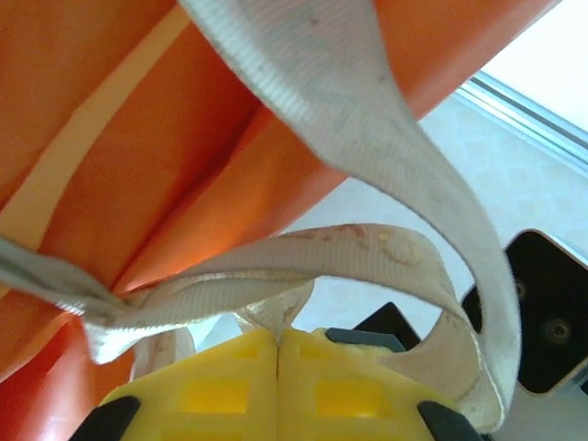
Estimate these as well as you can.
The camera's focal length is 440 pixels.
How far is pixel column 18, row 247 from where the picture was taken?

0.073 m.

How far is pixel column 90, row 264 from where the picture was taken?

0.081 m.

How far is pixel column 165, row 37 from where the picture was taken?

0.065 m.

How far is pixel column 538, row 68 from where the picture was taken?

0.588 m.

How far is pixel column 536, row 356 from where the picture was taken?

0.143 m.

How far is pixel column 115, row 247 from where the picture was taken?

0.081 m.

